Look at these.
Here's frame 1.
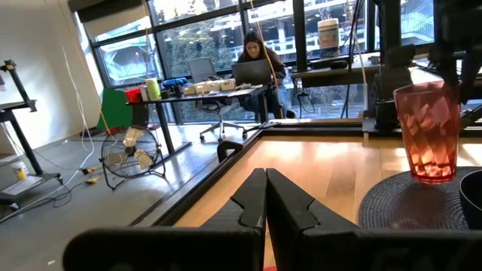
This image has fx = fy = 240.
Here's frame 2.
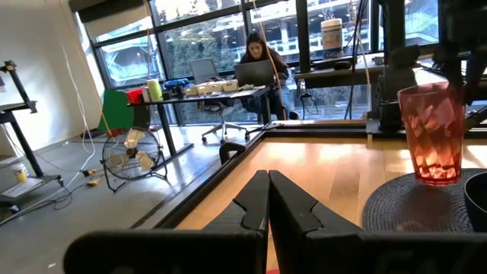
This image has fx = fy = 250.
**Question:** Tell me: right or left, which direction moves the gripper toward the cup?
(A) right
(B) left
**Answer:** A

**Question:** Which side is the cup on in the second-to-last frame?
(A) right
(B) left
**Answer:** A

